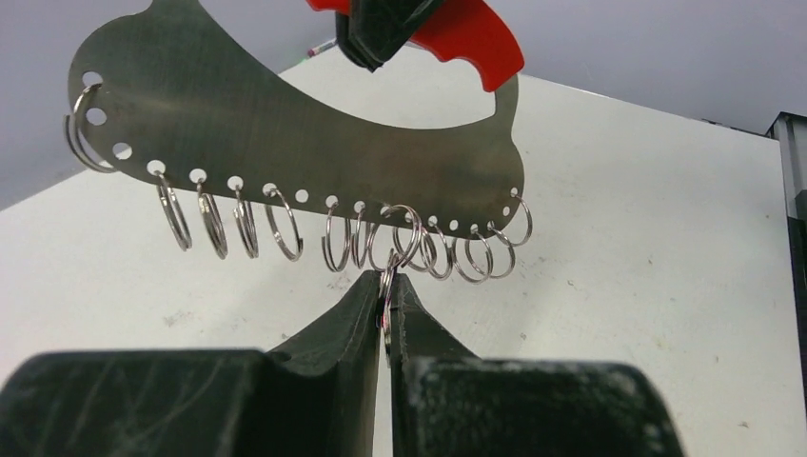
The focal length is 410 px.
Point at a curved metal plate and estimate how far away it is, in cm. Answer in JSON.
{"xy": [206, 113], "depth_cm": 11.7}
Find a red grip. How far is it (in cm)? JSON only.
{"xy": [466, 33], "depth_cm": 14.5}
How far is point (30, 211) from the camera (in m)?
0.42
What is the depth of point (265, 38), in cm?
65.2
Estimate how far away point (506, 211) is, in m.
0.18
